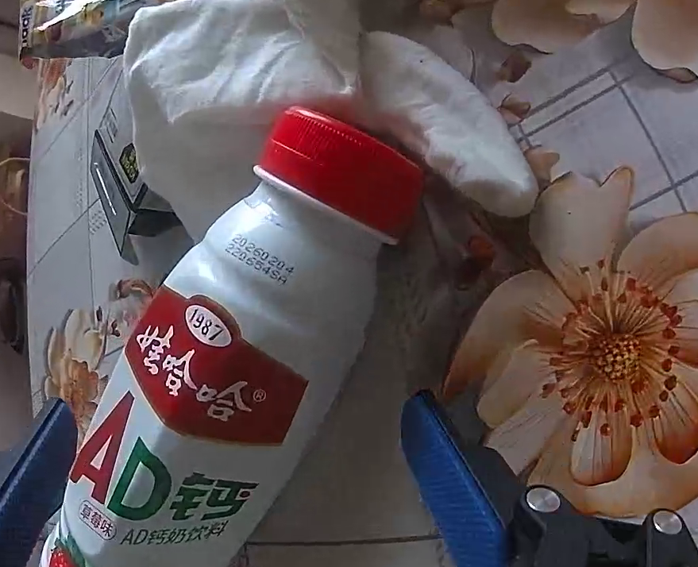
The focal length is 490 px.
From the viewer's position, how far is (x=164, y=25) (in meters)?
0.130

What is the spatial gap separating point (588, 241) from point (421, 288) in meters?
0.046

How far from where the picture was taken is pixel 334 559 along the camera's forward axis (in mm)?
132

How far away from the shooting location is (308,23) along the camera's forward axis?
126mm

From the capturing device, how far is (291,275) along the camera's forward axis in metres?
0.102

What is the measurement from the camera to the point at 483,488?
84mm

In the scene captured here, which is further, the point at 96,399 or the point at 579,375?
the point at 96,399

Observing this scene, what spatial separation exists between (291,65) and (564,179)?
0.248 ft

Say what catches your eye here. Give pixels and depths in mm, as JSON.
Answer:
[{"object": "red cap", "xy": [343, 166], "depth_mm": 102}, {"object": "crumpled white tissue", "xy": [241, 63], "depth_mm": 125}]

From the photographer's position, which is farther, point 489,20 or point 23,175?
point 23,175

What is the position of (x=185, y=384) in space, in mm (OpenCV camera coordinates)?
(-35, 22, 100)

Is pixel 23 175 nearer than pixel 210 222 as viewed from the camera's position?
No

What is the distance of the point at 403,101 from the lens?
0.126 meters

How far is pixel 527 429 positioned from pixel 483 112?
74mm

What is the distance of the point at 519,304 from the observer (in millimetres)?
108

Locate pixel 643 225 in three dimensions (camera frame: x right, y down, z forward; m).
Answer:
(0.063, -0.011, 0.089)

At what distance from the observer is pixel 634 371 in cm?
9.3

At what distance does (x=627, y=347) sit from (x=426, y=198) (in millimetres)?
64
